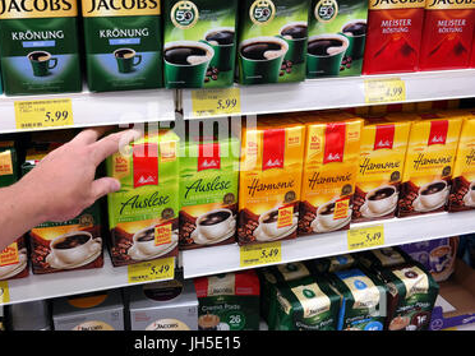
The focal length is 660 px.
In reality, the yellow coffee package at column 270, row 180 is 8.0 cm wide.
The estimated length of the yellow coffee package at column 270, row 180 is 16.5 cm.
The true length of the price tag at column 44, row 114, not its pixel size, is 6.6 cm.
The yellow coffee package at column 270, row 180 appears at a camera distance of 86.8 cm.
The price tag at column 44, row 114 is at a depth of 77.0 cm.
